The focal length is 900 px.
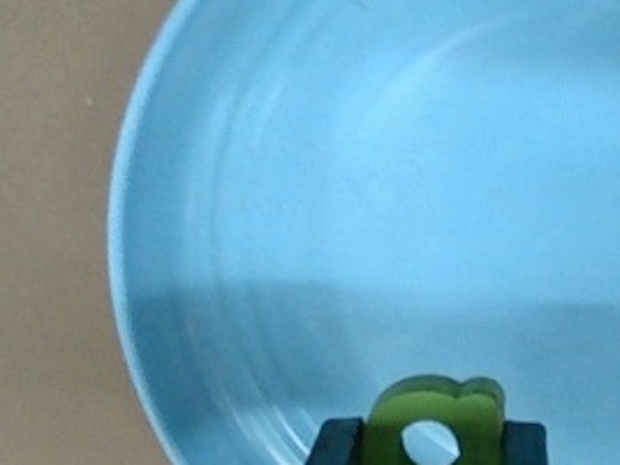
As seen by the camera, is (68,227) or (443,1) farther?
(68,227)

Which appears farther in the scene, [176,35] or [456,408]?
[176,35]

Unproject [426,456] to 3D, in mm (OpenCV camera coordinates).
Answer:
(26, 50, 201)

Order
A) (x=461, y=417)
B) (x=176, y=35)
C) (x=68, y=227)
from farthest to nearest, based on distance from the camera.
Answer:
(x=68, y=227)
(x=176, y=35)
(x=461, y=417)

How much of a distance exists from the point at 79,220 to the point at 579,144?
0.121 m

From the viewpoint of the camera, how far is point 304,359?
0.216 m

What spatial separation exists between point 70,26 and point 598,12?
0.117m

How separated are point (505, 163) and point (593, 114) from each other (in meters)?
0.021

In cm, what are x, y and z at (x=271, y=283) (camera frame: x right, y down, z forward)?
(-0.8, 1.1, 21.1)

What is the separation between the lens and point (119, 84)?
213mm

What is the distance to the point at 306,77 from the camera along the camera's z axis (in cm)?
19.1

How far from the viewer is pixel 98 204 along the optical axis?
0.225 metres

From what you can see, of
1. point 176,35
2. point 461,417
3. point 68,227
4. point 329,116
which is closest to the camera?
point 461,417

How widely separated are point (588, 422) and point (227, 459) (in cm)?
8.3

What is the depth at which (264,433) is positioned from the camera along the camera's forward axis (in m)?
0.220

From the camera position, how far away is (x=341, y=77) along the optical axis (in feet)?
0.625

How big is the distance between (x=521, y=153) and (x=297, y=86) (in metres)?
0.050

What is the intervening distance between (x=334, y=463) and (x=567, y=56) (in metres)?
0.092

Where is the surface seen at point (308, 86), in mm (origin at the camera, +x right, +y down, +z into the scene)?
(0, -31, 192)

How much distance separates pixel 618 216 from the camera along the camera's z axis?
18.5 cm

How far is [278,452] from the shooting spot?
0.221m

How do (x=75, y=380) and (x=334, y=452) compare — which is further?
(x=75, y=380)

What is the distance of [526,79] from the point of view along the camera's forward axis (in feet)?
0.592
